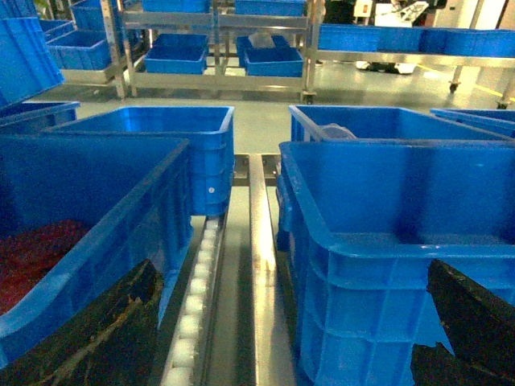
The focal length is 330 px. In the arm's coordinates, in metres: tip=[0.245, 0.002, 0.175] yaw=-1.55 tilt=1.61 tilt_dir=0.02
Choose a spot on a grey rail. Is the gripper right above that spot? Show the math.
Grey rail: at (259, 266)
Spot straight below the gripper: below the picture
Error right in the picture ≈ -0.017 m
Error up in the picture ≈ 0.301 m
Picture right, in the arm's axes = (cos(yaw), sin(yaw)) = (cos(-1.55), sin(-1.55)) = (0.021, -1.000)
Picture up, in the arm's axes = (-sin(yaw), cos(yaw)) = (1.000, 0.021)
Move = error right × picture right + error up × picture up = -0.017 × (0.021, -1.000) + 0.301 × (1.000, 0.021) = (0.301, 0.023) m
Goal = tip + move = (0.245, 0.002) + (0.301, 0.023) = (0.546, 0.025) m
Length of the move = √(0.301² + 0.023²) = 0.302 m
Lined up (within 0.02 m)? 0.302 ≥ 0.02, so no
